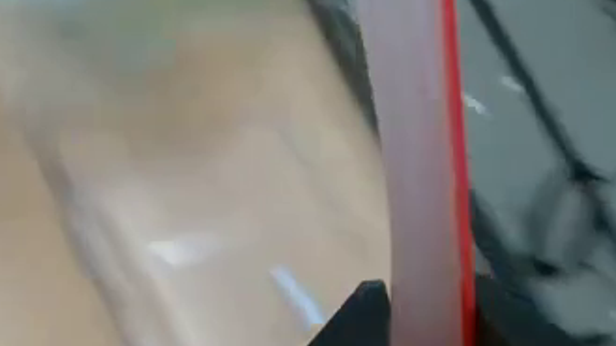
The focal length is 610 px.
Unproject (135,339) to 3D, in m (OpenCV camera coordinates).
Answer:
(-0.090, 0.088, 0.321)

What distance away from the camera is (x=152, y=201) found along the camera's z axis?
35.3cm

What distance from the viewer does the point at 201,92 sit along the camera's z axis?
390 millimetres

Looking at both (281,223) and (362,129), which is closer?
(281,223)

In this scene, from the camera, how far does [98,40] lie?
14.90 inches

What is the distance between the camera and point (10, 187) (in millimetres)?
330

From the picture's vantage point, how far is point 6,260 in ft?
1.04

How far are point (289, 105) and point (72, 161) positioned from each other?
13.9 cm

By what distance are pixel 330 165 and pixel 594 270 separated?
144.3 cm

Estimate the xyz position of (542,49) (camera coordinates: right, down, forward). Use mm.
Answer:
(724, -381, 1818)

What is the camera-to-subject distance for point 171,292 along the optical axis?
33.6cm

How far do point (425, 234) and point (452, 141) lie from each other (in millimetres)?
14

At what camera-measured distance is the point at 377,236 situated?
39.1 centimetres

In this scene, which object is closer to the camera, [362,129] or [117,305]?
[117,305]

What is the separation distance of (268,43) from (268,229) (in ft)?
0.44

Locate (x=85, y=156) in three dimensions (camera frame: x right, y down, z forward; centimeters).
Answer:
(-12.4, -0.9, 35.0)

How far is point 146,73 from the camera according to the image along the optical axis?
1.255ft

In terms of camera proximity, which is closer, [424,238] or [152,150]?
[424,238]

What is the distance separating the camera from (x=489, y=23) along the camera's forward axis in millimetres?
1817

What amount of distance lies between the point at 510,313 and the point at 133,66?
13.24 inches

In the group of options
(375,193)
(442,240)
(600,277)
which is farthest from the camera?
(600,277)

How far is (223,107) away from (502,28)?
63.29 inches

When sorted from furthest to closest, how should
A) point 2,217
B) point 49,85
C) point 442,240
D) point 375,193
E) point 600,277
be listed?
point 600,277 → point 375,193 → point 49,85 → point 2,217 → point 442,240
